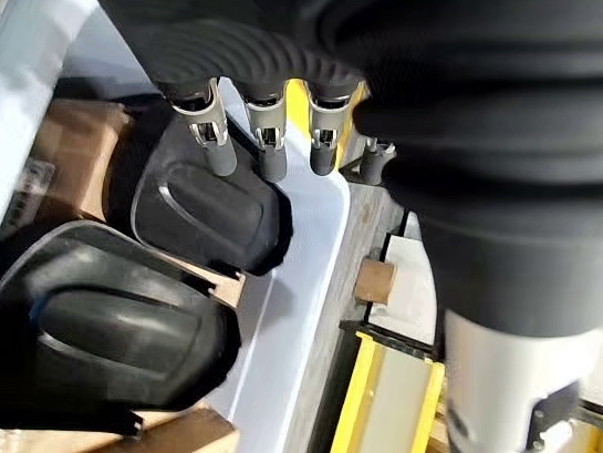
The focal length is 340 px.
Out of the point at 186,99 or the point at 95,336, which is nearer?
the point at 186,99

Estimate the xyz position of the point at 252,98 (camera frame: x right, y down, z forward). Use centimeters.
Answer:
(-2.0, -5.2, 14.4)

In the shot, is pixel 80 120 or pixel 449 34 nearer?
pixel 449 34

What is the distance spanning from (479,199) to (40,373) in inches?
14.37

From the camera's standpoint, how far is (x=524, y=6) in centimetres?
4.2

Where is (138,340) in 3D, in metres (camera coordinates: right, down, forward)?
(-0.177, 0.125, 0.367)

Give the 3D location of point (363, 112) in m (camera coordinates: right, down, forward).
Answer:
(0.012, -0.022, 0.069)

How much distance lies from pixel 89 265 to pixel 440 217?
33.9cm

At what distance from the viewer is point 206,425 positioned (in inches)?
18.03

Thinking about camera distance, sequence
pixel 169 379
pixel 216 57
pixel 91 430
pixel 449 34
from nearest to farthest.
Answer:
pixel 449 34 → pixel 216 57 → pixel 91 430 → pixel 169 379

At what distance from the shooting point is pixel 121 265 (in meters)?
0.34

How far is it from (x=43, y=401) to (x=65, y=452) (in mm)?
94

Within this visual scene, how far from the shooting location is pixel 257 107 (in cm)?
15.2

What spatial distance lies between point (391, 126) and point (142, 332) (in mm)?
385

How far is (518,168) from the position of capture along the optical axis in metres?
0.05

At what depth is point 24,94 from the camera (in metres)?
0.18

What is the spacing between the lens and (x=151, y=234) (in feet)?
1.14

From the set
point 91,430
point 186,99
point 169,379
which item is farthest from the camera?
point 169,379

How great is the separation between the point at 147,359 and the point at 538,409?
0.40 m

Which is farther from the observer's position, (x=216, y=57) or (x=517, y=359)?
(x=216, y=57)

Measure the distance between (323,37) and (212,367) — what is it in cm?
45.9

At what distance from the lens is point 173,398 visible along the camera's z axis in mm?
406

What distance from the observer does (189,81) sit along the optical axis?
0.343 ft
